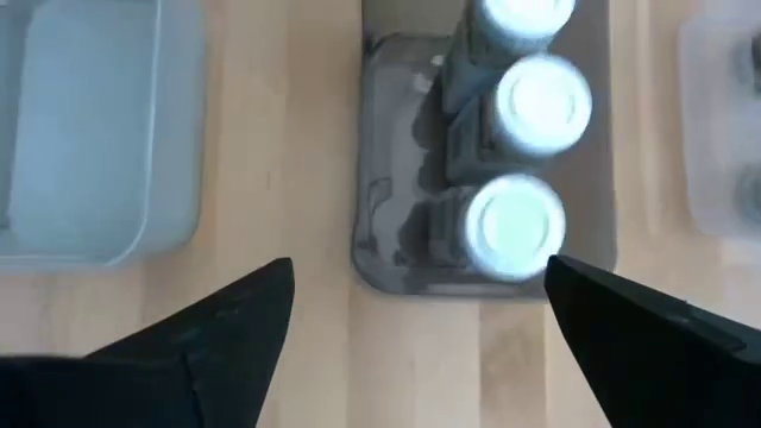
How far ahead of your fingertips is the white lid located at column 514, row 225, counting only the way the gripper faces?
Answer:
0.063 metres
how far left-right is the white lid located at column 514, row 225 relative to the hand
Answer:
0.050 metres to the right
